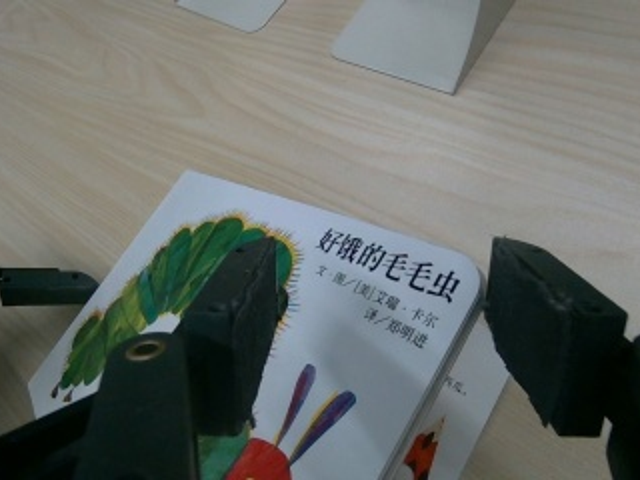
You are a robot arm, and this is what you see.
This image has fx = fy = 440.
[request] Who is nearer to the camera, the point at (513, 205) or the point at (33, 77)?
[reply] The point at (513, 205)
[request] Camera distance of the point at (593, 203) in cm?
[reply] 18.4 cm
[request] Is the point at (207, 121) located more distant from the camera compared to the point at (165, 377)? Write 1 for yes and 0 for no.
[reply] 1
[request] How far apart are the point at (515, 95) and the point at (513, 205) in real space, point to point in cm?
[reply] 6.3 cm
